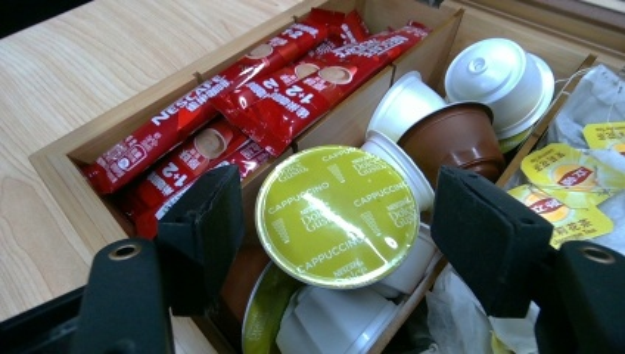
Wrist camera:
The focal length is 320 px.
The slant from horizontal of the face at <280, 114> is 3 deg.
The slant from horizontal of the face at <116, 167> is 17 deg.
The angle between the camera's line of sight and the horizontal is 55 deg.
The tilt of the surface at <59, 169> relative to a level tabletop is 1 deg.
